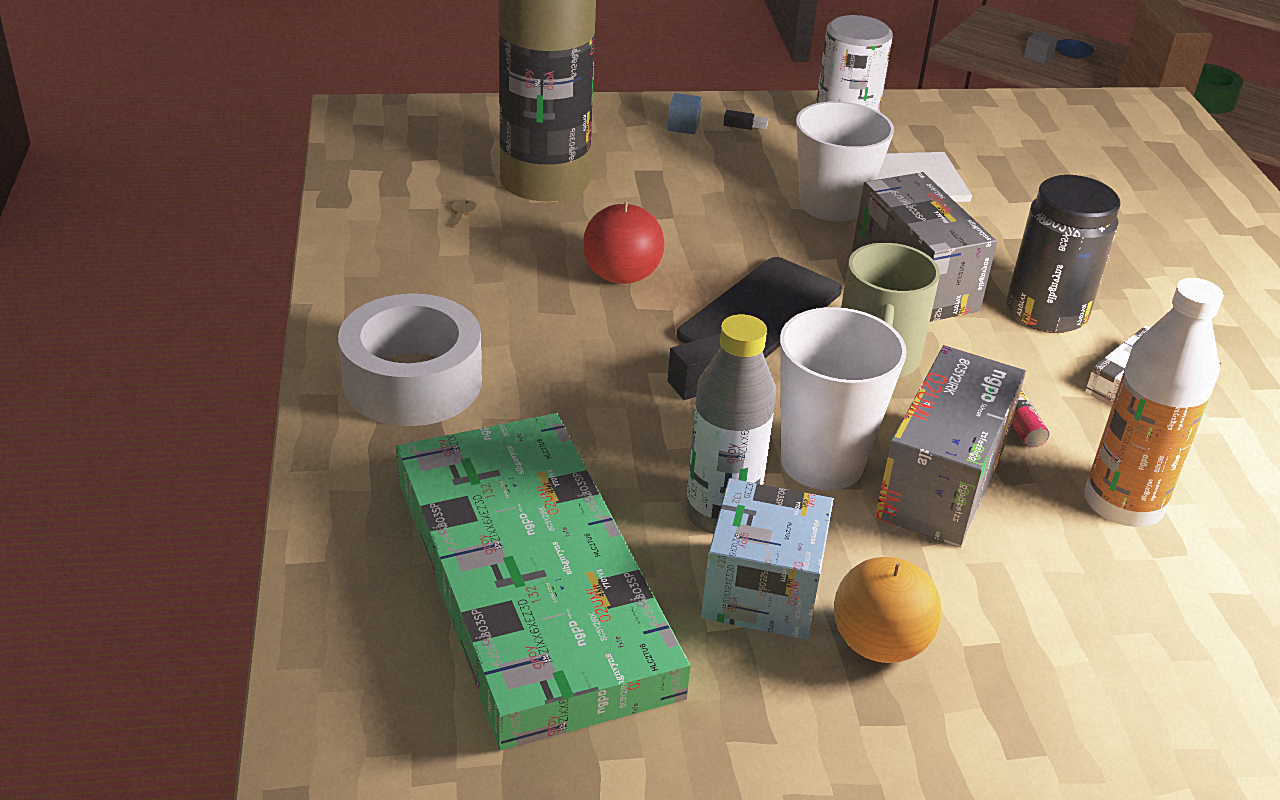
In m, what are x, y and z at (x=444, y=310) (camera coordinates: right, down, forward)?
(-0.156, -0.071, 1.142)

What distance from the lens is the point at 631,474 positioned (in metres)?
1.073

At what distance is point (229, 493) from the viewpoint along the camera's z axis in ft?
6.916

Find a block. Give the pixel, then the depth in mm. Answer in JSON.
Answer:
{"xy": [684, 113], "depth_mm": 1480}

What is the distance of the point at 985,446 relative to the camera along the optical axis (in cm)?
100.2

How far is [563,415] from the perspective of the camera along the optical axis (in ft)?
3.683

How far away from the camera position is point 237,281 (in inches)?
99.67

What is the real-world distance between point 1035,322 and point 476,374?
48.7 centimetres

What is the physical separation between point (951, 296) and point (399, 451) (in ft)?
1.662

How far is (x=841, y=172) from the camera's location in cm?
132.8

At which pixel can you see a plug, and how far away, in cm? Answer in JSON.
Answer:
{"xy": [744, 120], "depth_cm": 150.1}

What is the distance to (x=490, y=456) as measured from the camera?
1028 millimetres

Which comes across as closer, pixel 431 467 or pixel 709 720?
pixel 709 720

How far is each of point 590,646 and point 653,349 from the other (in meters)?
0.363

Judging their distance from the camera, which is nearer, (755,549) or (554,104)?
(755,549)

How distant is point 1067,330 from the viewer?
123.8 cm

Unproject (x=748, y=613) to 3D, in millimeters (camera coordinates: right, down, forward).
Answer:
(72, 142, 949)

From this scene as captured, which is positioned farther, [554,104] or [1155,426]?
[554,104]

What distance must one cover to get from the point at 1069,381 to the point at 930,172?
335 millimetres
